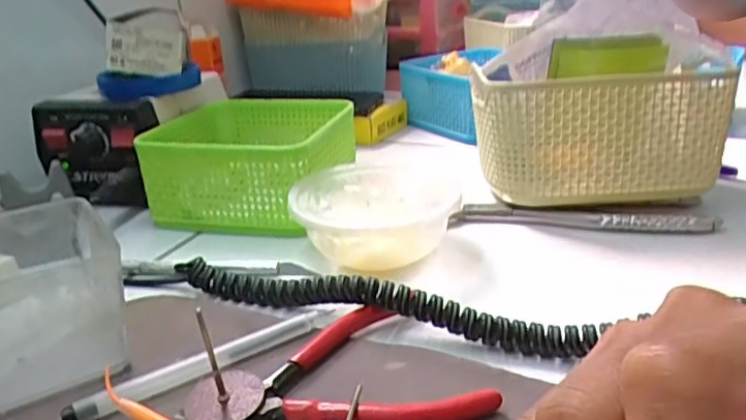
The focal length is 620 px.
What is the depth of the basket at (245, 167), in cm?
48.1
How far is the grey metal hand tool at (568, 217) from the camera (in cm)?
42.2
